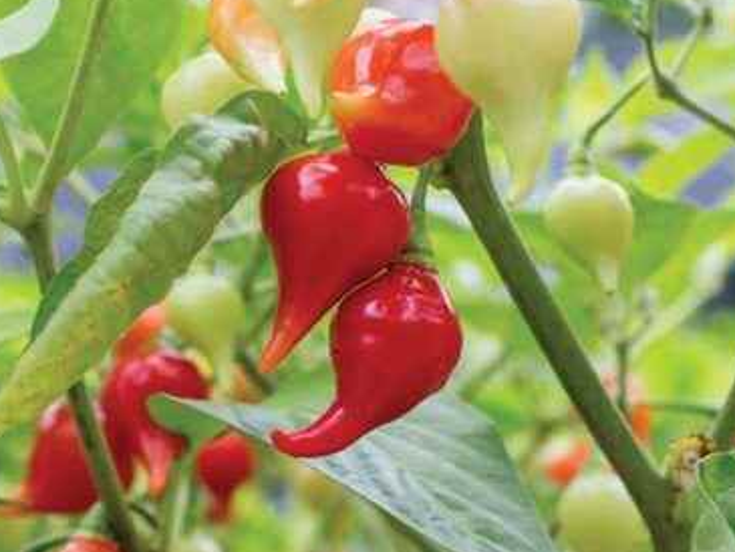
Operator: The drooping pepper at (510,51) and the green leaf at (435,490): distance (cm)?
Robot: 7.1 cm.
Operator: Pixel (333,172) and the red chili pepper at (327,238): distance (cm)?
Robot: 0.7 cm.
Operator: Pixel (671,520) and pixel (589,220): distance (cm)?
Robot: 4.5 cm.
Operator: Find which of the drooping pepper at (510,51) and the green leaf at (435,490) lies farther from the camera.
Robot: The green leaf.
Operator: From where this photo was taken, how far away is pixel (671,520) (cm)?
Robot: 37.2 cm.
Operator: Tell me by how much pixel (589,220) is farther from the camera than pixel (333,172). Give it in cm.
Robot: 6.1 cm.
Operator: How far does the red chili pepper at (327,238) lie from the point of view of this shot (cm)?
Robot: 33.5 cm.
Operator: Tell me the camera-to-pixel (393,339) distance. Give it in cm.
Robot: 33.6 cm.
